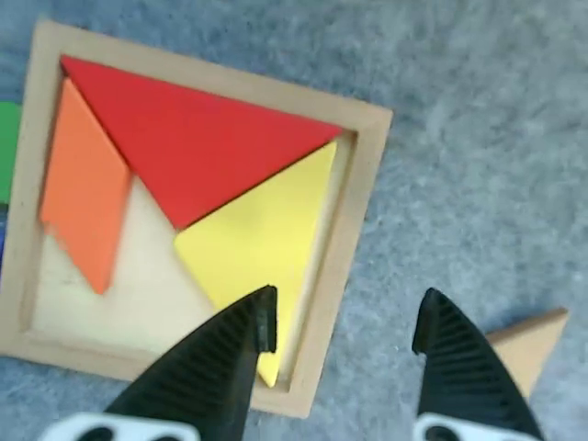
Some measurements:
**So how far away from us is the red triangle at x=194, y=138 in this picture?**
14.1 cm

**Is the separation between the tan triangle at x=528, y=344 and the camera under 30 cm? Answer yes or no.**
yes

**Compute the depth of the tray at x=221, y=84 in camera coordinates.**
13.9 cm

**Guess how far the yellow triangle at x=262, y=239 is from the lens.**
14.8 cm

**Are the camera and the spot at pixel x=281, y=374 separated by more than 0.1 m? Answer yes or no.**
yes

